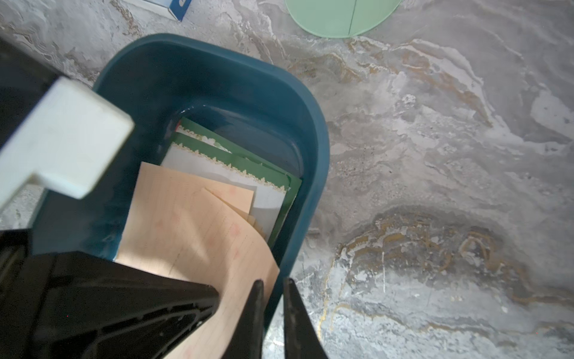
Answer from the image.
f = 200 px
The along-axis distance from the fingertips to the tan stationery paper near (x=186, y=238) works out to 5 centimeters.
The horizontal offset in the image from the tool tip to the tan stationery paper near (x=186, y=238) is 7 centimeters to the left.
